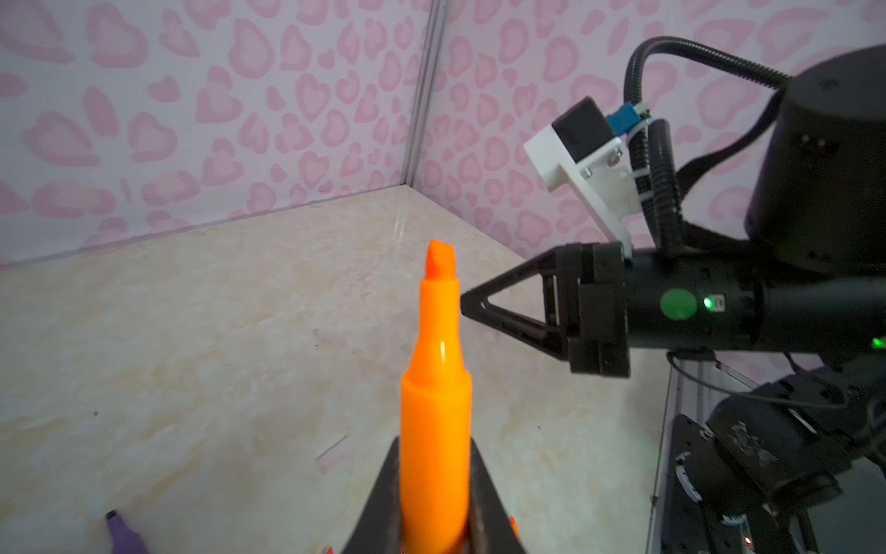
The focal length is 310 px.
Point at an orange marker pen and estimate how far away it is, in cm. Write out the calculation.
Position in the image: (429, 466)
Endpoints: (401, 396), (470, 398)
Size in pixels = sqrt((470 - 401)^2 + (398 - 396)^2) = 69 px
True size: about 1.4 cm
Distance = focal length * true size / size in pixels = 310 * 1.4 / 69 = 6.3 cm
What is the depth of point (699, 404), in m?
0.486
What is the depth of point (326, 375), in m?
0.370
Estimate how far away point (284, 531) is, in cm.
25.5
